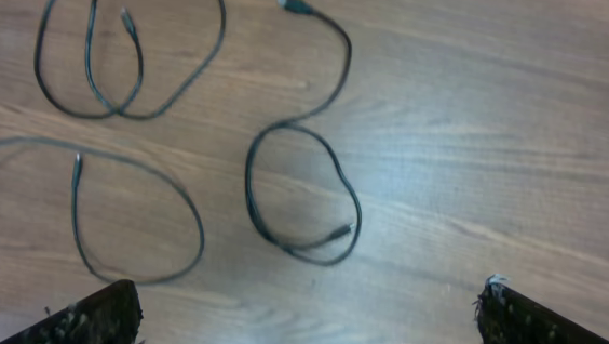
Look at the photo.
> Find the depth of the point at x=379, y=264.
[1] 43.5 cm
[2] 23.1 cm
[1] 43.5 cm
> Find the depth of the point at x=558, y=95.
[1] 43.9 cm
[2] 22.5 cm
[1] 43.9 cm
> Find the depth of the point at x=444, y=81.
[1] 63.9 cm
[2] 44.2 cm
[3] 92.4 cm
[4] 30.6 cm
[2] 44.2 cm
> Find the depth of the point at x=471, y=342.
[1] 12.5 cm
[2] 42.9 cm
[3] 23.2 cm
[2] 42.9 cm
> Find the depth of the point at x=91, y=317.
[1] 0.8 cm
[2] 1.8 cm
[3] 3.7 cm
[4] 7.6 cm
[4] 7.6 cm
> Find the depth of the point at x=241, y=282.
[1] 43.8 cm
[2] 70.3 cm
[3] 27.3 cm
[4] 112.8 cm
[1] 43.8 cm
